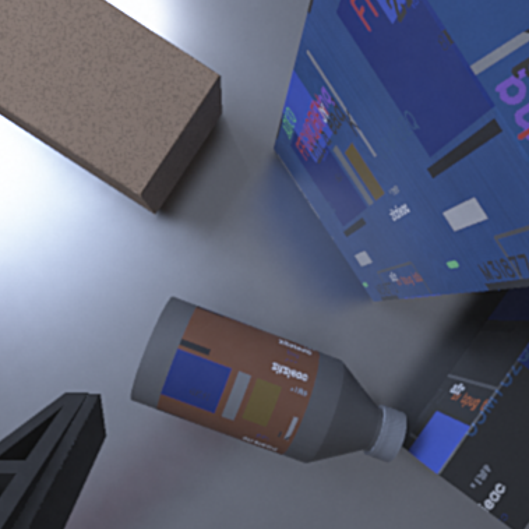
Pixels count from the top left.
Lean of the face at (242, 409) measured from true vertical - 69 degrees
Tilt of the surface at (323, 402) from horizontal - 13 degrees
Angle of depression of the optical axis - 84 degrees
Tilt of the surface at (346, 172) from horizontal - 90 degrees
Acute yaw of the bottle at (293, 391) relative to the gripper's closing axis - 21 degrees
